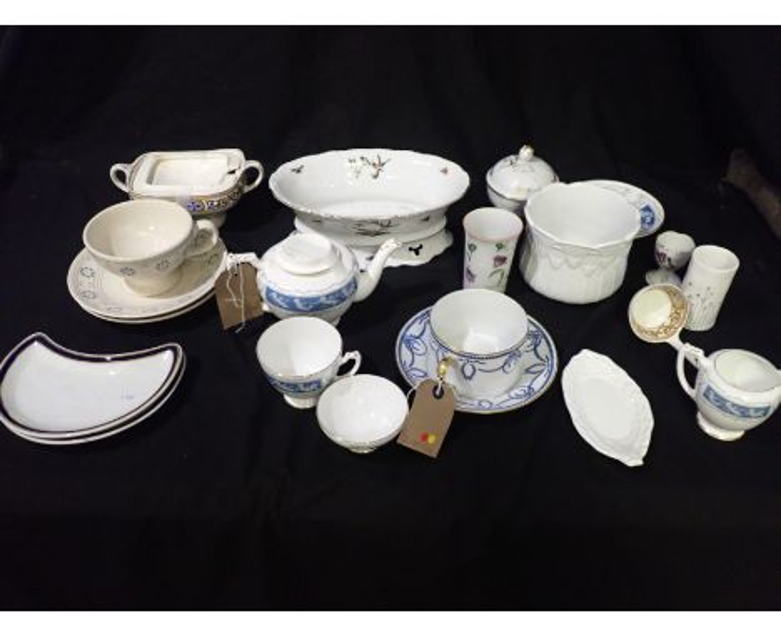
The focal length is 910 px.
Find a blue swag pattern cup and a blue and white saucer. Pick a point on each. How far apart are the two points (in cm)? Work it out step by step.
Blue swag pattern cup: pixel (479, 341), depth ≈ 88.1 cm
Blue and white saucer: pixel (514, 398), depth ≈ 81.7 cm
Offset across the image ≈ 5.5 cm
Depth offset = 88.1 − 81.7 = 6.4 cm
Distance = √(offset across the image² + depth offset²) = √(5.5² + 6.4²) = 8.4 cm
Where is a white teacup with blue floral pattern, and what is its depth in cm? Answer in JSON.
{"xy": [147, 243], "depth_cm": 94.4}
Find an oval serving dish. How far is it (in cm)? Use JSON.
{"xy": [191, 179], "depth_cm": 105.8}
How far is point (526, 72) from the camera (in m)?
1.17
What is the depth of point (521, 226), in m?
0.92
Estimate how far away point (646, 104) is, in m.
1.18
